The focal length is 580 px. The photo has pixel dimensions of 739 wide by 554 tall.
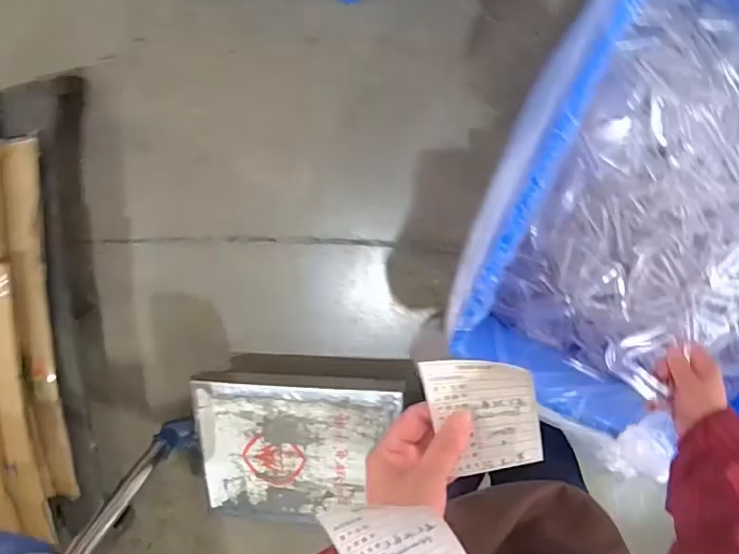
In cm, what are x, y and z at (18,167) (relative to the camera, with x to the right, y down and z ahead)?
(-66.0, -23.5, 94.6)

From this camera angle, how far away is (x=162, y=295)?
1.162 m

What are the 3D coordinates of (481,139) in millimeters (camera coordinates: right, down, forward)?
(197, -250, 1007)

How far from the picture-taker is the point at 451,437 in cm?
35.8

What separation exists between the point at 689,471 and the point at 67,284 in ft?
3.579

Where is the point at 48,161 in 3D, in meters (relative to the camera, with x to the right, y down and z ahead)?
(-0.623, -0.252, 1.001)

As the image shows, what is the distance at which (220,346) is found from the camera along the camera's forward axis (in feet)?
3.773

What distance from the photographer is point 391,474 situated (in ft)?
1.153

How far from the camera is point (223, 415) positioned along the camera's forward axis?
42.14 inches

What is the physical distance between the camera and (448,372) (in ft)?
1.180

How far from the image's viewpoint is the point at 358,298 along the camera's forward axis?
3.580 feet

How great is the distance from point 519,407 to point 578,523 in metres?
0.285

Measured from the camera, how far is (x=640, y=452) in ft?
2.148

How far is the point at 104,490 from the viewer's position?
48.26 inches
